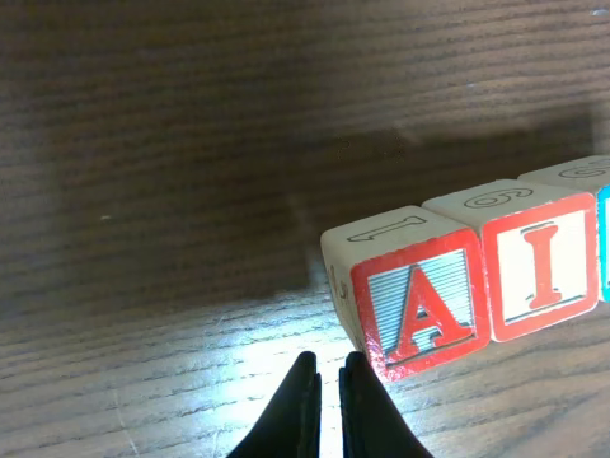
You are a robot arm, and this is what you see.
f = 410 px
[request] Let me know the depth of the point at <582, 197>.
1) 8.9 cm
2) 6.3 cm
[reply] 1
[request] How far does the point at <497, 45> lie from the point of view of this shot?
1) 21.6 cm
2) 82.8 cm
3) 11.0 cm
4) 42.3 cm
[reply] 3
[request] Which is the closer of the two, the point at <350, 213> or the point at <567, 356>?
1) the point at <350, 213>
2) the point at <567, 356>
[reply] 1
[request] The point at <139, 293> is how far from the camera?
1) 2.6 cm
2) 1.2 cm
3) 10.7 cm
4) 5.2 cm
[reply] 3
